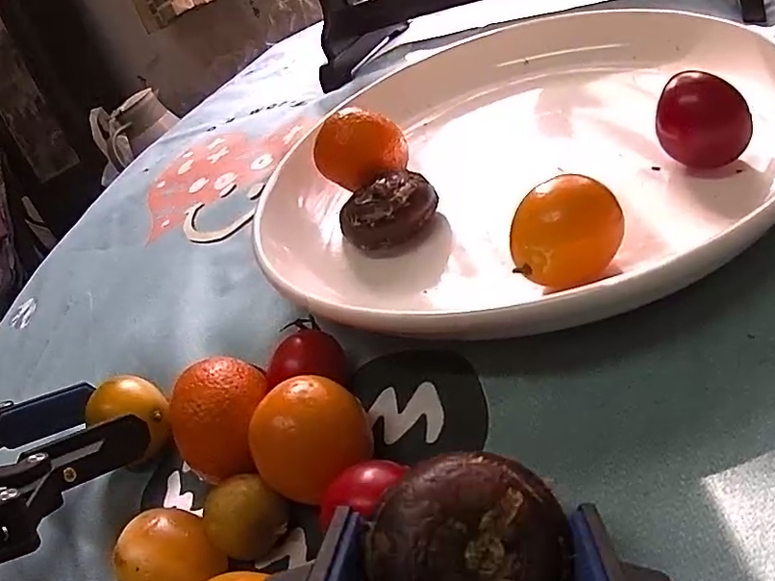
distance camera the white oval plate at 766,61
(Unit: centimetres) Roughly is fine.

22

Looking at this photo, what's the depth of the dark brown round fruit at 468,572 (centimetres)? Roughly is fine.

10

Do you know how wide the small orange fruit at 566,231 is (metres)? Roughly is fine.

0.03

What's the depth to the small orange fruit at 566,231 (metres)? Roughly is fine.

0.17

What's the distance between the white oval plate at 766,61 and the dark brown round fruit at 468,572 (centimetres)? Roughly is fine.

26

